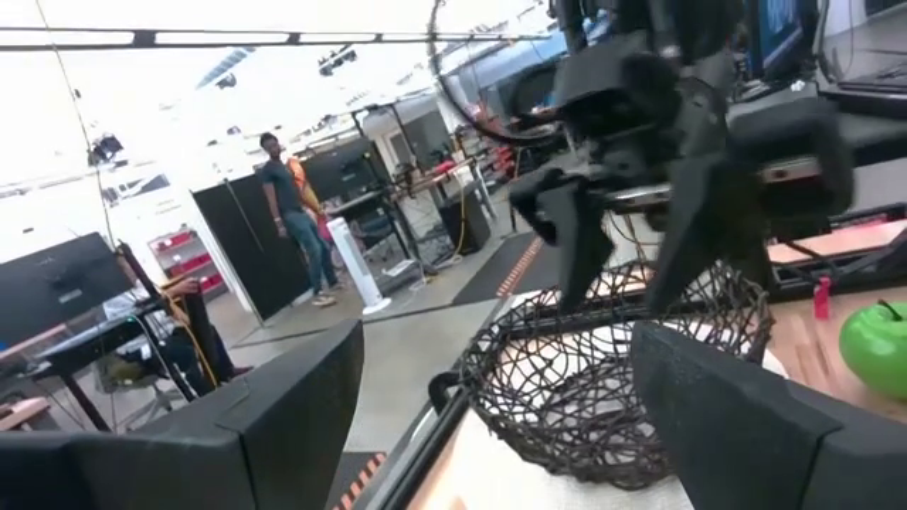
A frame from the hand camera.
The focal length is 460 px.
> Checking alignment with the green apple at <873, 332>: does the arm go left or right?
right
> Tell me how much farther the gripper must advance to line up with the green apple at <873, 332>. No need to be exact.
approximately 0.24 metres
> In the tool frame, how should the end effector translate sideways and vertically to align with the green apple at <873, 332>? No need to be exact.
right: 0.34 metres / down: 0.13 metres
